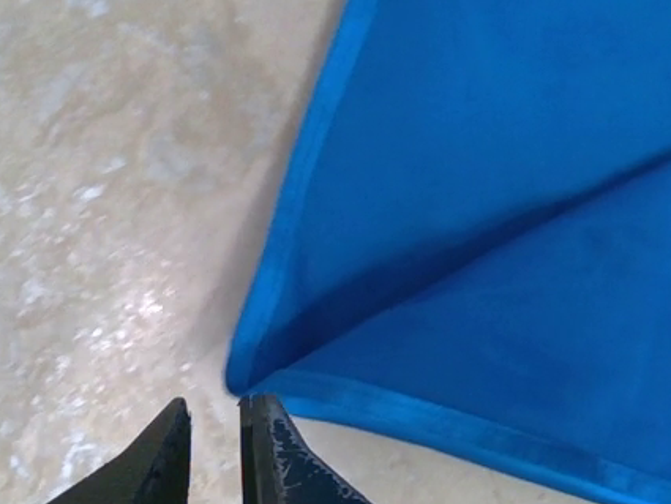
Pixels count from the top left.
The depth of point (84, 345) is 21.7cm.
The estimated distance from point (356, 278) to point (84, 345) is 9.3cm.
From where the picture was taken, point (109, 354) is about 21.9cm away.
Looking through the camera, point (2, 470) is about 22.1cm away.
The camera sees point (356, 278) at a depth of 22.2cm.
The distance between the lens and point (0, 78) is 20.0cm.
